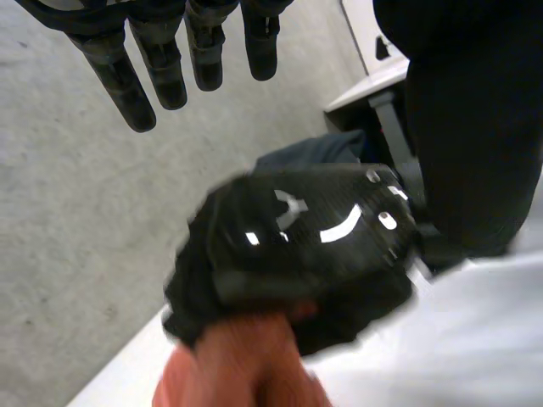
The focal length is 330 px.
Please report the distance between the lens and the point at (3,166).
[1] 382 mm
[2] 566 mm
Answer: 2
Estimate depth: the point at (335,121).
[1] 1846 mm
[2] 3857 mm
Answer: 1
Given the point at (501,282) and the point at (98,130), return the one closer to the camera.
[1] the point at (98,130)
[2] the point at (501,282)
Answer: 2
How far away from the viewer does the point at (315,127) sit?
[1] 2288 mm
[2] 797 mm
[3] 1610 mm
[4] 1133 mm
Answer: 3
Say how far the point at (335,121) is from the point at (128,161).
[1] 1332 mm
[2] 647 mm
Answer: 1
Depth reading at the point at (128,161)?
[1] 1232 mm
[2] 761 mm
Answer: 2
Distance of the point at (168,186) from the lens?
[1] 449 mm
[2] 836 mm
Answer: 2
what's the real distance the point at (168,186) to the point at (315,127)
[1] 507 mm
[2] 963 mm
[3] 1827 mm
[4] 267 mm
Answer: 2
